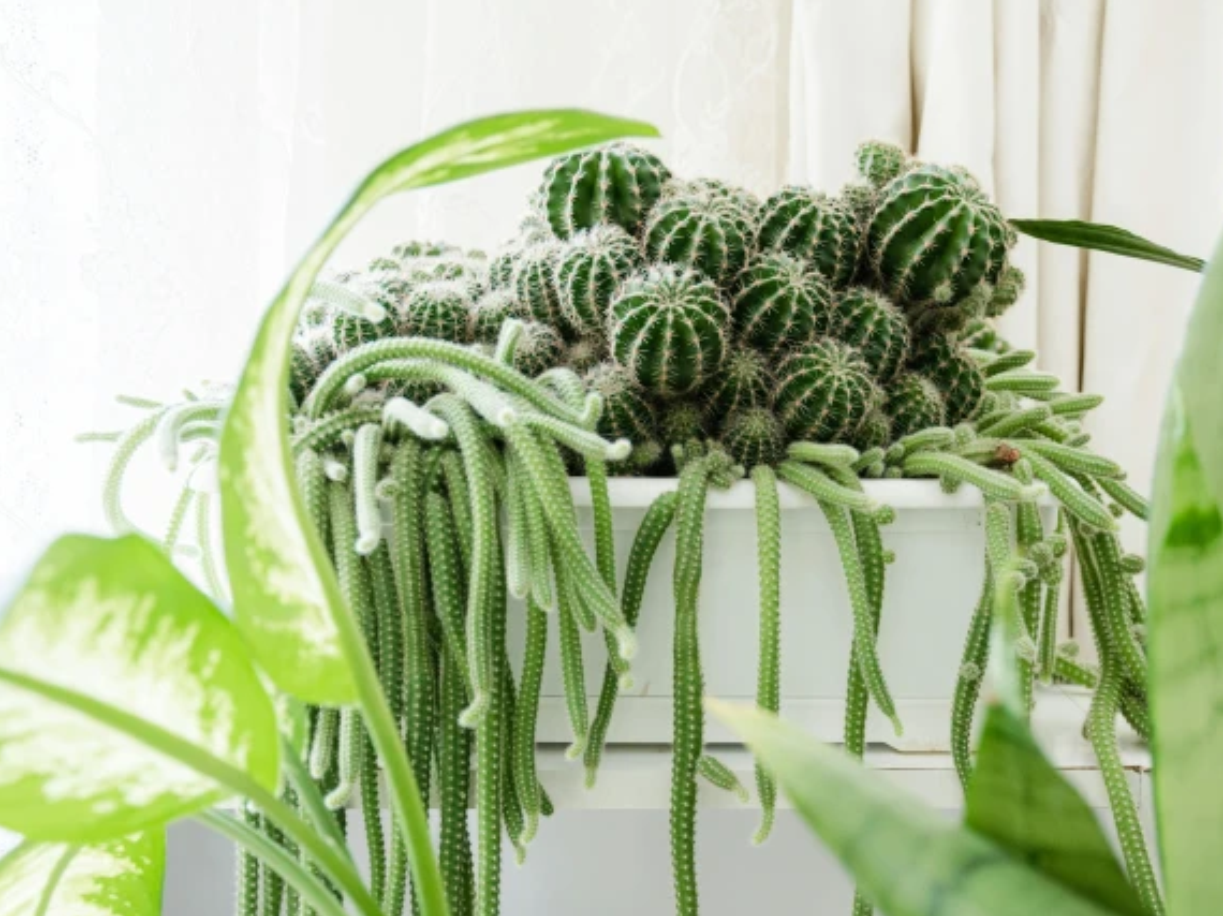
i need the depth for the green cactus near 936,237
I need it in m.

0.919 meters

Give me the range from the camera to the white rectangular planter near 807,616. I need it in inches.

34.8 inches

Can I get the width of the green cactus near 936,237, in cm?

7.8 centimeters

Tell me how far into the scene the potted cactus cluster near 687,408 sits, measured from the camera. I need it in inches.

35.4 inches

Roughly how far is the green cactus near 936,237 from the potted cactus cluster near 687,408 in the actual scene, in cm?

17.0 centimeters

